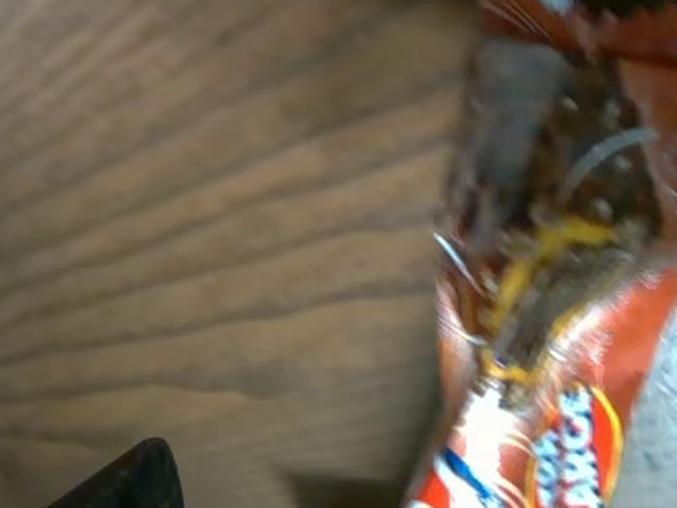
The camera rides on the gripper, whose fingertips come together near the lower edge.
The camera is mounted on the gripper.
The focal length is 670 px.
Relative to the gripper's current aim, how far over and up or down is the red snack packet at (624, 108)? right: 1.0 inches; up: 2.0 inches
